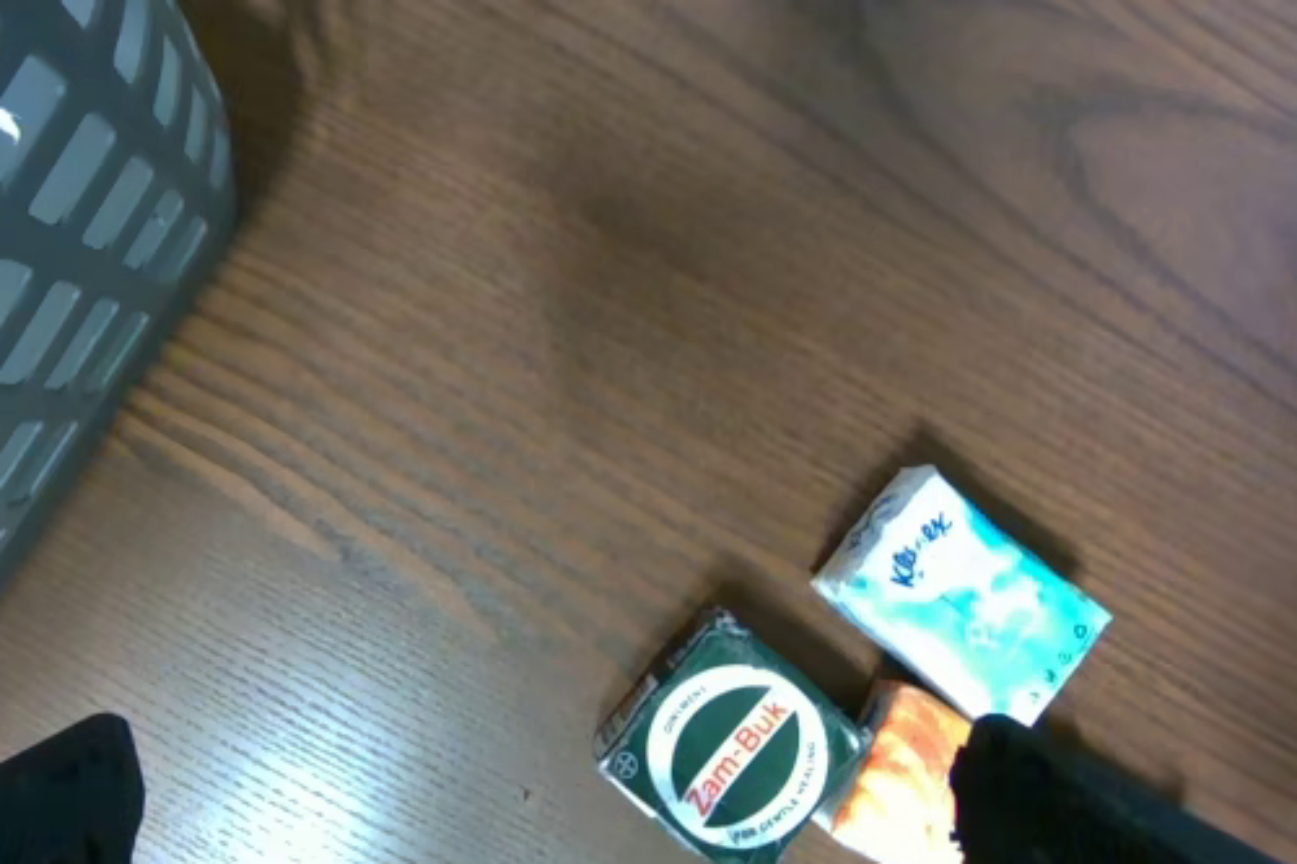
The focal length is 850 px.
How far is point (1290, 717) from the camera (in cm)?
29.1
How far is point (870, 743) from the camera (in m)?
0.262
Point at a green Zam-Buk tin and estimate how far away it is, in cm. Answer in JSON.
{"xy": [727, 748], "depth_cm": 26.0}
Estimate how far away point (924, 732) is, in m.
0.260
